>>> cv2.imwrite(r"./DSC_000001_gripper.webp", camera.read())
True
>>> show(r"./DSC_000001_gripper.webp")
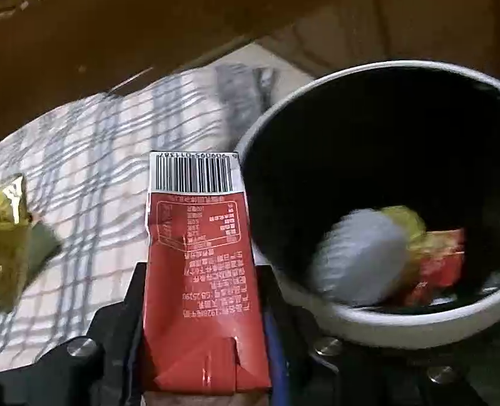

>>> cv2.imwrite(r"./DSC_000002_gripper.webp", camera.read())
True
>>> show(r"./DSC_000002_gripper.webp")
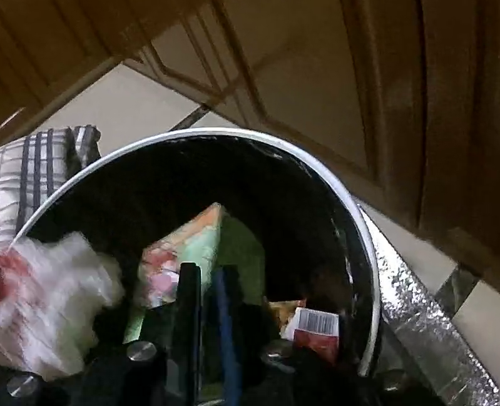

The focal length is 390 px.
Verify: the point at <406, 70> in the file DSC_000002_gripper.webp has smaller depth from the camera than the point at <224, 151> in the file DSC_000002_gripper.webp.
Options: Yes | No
No
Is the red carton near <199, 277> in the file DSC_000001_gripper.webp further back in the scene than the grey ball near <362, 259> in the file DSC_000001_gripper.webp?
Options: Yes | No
No
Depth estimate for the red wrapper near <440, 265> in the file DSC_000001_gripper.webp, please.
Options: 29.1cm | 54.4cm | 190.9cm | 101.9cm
29.1cm
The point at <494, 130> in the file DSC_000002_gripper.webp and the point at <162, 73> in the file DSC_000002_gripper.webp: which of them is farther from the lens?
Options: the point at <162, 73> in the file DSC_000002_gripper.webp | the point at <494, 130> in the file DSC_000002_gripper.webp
the point at <162, 73> in the file DSC_000002_gripper.webp
